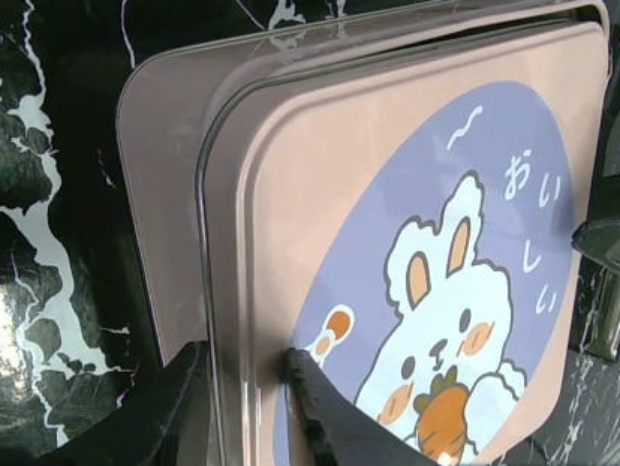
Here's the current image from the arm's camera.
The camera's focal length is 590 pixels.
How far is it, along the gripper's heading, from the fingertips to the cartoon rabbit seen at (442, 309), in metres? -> approx. 0.035 m
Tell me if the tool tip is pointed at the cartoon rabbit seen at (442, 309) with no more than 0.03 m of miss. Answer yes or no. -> no
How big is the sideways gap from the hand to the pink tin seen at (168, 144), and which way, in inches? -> 0.8 in to the left
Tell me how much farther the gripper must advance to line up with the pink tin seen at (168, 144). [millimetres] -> approx. 33 mm
